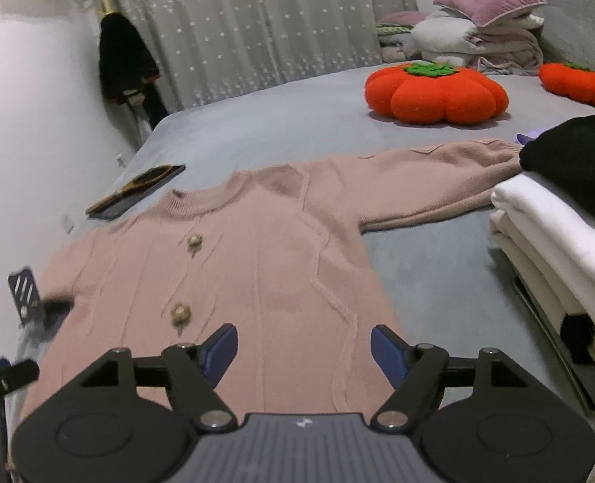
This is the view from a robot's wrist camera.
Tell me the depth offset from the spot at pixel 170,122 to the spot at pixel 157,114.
About 0.79 meters

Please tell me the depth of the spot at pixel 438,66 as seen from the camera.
About 0.63 meters

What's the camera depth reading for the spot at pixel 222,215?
About 0.45 meters

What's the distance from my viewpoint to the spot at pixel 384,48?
About 2.06 meters

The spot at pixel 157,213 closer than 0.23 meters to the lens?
No

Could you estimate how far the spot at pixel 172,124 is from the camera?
About 1.30 meters

